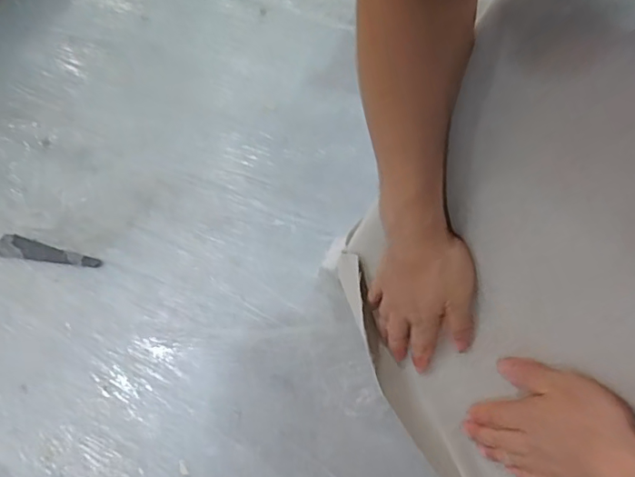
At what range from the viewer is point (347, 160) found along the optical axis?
744mm

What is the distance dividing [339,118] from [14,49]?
1.876 ft

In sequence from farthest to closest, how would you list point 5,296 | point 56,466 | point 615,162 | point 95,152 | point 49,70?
1. point 49,70
2. point 95,152
3. point 5,296
4. point 56,466
5. point 615,162

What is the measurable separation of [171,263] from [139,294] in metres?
0.056

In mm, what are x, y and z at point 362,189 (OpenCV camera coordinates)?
(62, -68, 715)

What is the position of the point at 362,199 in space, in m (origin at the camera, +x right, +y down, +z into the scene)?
(0.061, -0.054, 0.709)

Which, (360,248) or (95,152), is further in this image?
(95,152)

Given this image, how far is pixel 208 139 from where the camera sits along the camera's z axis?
772 millimetres

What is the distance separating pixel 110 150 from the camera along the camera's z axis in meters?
0.768

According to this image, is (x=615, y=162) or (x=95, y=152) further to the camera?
(x=95, y=152)

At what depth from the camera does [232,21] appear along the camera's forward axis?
35.40 inches

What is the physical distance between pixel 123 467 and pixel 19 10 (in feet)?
2.712

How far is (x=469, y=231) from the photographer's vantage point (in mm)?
471

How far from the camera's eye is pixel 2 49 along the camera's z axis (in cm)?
87.5

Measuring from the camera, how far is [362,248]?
23.31 inches

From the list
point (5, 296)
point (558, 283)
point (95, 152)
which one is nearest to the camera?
point (558, 283)

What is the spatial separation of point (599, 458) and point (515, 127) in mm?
247

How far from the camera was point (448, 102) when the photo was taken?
415 mm

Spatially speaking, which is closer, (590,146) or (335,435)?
(590,146)

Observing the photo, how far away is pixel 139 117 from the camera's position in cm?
79.4

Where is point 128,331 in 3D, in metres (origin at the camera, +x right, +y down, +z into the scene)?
(-0.235, 0.116, 0.631)

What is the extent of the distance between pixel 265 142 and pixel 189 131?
11.9cm

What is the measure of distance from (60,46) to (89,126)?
0.664 ft
